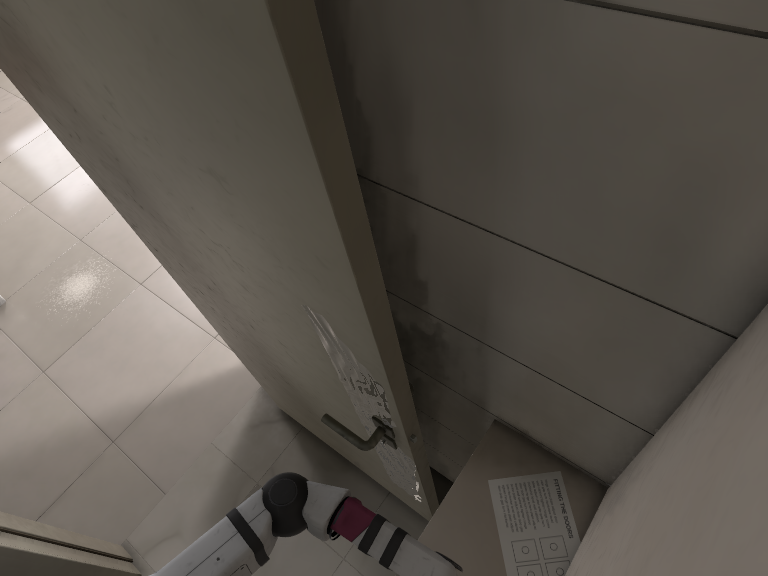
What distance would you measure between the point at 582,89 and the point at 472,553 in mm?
873

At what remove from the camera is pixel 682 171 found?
423mm

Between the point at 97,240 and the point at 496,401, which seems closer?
the point at 496,401

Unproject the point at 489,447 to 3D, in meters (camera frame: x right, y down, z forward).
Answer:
(0.225, 0.340, 1.088)

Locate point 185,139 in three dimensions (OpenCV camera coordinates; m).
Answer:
(-0.232, -0.174, 0.596)

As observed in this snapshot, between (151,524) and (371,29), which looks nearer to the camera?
(371,29)

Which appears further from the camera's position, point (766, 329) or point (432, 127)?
point (432, 127)

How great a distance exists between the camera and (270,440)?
2.09 meters

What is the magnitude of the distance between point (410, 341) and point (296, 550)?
1175 mm

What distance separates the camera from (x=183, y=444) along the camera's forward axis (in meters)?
2.14

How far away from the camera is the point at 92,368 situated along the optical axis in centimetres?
242.8

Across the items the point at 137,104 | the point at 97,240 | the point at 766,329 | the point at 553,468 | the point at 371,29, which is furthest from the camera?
the point at 97,240

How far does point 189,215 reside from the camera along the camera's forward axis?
0.83 m

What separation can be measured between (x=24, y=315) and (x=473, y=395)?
103.06 inches

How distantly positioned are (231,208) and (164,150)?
115 mm

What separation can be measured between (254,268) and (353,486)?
54.08 inches

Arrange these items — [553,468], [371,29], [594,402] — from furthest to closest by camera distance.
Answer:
[553,468]
[594,402]
[371,29]

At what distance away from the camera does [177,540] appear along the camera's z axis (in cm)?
192.0

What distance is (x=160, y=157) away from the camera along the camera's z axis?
2.302ft

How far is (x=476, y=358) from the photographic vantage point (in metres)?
0.95

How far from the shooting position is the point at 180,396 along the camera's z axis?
2272mm

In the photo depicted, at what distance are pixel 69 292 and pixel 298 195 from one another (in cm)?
273.2

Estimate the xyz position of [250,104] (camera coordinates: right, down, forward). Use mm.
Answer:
(-116, -160, 444)
